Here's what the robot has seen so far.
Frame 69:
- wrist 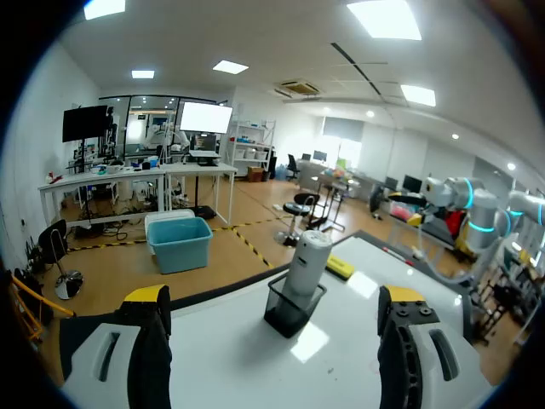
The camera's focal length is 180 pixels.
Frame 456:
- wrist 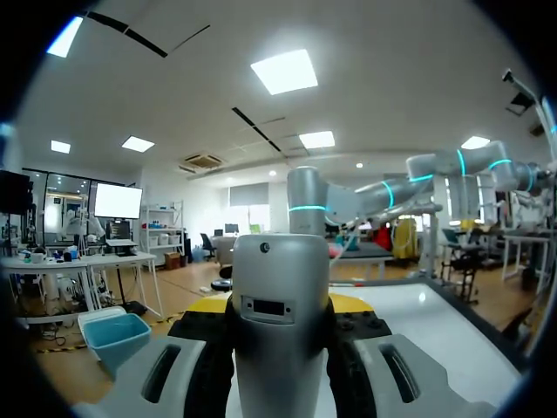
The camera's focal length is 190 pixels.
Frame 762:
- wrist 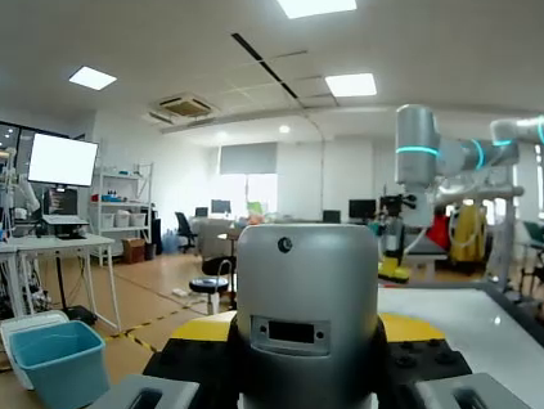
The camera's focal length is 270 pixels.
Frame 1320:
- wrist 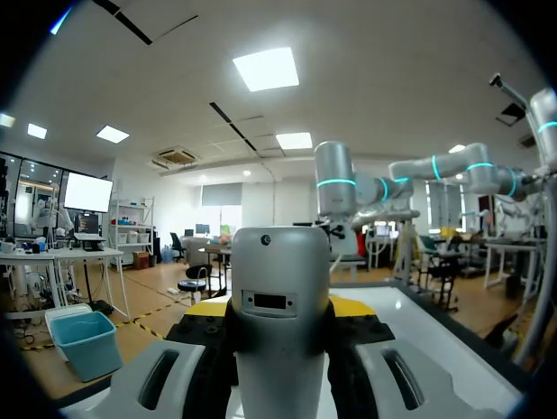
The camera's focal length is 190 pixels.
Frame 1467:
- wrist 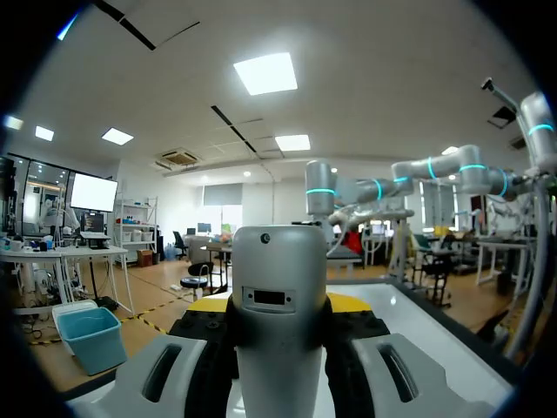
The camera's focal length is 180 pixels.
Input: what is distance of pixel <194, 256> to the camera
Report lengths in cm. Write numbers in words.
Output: Four hundred five centimetres
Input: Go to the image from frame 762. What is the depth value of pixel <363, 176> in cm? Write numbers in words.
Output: Four hundred ninety-nine centimetres
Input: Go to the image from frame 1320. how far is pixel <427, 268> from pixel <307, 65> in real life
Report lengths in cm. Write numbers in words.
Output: Three hundred centimetres
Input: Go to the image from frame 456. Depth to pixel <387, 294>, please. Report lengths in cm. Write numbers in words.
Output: Fifty-four centimetres
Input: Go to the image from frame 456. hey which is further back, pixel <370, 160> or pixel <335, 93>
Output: Pixel <370, 160>
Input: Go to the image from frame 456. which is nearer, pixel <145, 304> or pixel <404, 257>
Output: Pixel <145, 304>
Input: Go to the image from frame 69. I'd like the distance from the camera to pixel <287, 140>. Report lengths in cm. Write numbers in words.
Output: Five hundred forty-eight centimetres
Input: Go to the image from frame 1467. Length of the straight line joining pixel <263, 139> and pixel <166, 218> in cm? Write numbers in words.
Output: Three hundred seventy-seven centimetres
